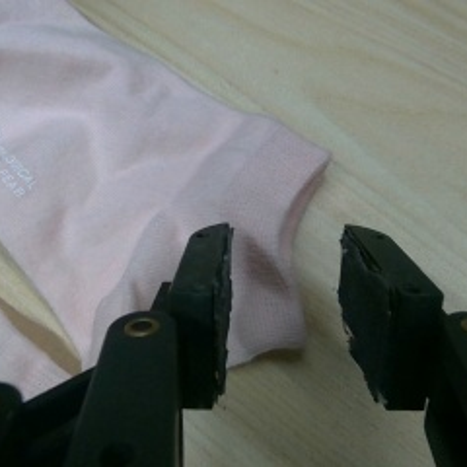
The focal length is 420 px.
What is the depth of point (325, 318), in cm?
12.2
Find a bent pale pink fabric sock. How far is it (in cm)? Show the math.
Position in the image: (94, 158)
Opposite edges: (21, 267), (141, 56)
Size in the image = √((141 - 21)² + (267 - 56)²) = 243 px
Real size ≈ 8.2 cm
Depth = focal length × real size / size in the image = 420 × 8.2 / 243 = 14.2 cm
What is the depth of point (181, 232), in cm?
11.0
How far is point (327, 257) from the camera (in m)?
0.127
